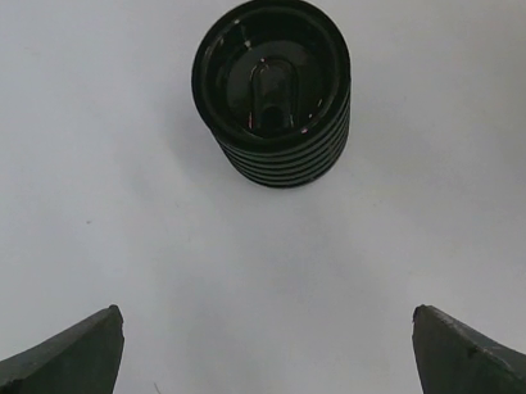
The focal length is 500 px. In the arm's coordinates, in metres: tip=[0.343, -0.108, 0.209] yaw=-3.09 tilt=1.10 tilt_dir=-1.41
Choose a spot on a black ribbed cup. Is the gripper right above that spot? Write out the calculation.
Black ribbed cup: at (271, 67)
Spot straight below the gripper: (331, 345)
Gap right in the image: about -0.024 m
Gap up in the image: about 0.162 m
Image right, in the arm's axes = (cos(yaw), sin(yaw)) = (cos(-3.09), sin(-3.09)) = (-0.999, -0.052)
Image up, in the arm's axes = (-sin(yaw), cos(yaw)) = (0.052, -0.999)
Move = gap right * image right + gap up * image up = -0.024 * (-0.999, -0.052) + 0.162 * (0.052, -0.999) = (0.032, -0.161) m
Goal = tip + move = (0.343, -0.108) + (0.032, -0.161) = (0.375, -0.269) m
Distance to move = sqrt(0.032^2 + (-0.161)^2) = 0.164 m
Lined up (within 0.02 m)? 0.164 >= 0.02, so no
